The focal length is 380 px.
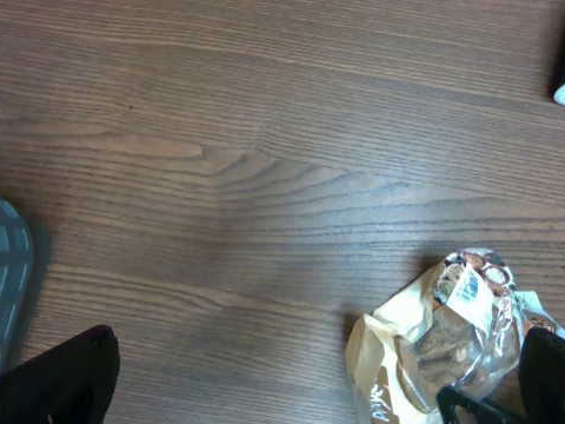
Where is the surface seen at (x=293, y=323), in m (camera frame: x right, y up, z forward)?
(0.010, -0.098, 0.337)

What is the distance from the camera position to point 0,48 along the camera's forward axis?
36.3cm

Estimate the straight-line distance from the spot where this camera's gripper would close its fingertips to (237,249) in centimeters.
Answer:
25.2

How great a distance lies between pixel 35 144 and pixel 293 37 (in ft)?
0.819

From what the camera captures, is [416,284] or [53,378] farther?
[416,284]

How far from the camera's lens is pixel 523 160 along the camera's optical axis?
0.336m

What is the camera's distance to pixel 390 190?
34.0 centimetres

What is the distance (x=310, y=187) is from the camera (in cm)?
34.3

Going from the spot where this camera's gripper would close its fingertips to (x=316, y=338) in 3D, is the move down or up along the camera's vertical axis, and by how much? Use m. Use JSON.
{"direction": "down", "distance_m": 0.077}

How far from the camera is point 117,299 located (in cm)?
34.4

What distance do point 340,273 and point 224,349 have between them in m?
0.121

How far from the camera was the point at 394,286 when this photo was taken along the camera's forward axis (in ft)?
1.098

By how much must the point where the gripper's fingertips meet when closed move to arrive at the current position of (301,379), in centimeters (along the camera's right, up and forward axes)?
(1.0, -11.3, 23.9)

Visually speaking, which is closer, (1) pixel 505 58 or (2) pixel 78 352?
(2) pixel 78 352

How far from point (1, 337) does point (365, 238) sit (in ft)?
0.950

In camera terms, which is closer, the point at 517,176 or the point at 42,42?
the point at 517,176

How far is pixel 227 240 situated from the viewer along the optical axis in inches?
13.52

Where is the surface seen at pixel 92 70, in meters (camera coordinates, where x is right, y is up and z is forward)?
(-0.170, 0.128, 0.358)

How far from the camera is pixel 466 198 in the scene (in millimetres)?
337

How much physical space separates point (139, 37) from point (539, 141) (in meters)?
0.382

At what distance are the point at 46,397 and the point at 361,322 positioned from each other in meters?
0.264

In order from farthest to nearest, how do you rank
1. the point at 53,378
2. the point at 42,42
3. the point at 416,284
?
the point at 42,42 > the point at 416,284 > the point at 53,378

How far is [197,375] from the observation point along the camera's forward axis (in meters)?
0.338

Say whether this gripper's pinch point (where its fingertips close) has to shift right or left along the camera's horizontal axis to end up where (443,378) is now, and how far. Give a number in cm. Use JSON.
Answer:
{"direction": "right", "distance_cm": 11.8}

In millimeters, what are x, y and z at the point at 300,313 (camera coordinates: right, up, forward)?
(17, -90, 337)

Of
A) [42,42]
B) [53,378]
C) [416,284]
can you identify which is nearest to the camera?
[53,378]

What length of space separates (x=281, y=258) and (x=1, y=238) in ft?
0.665
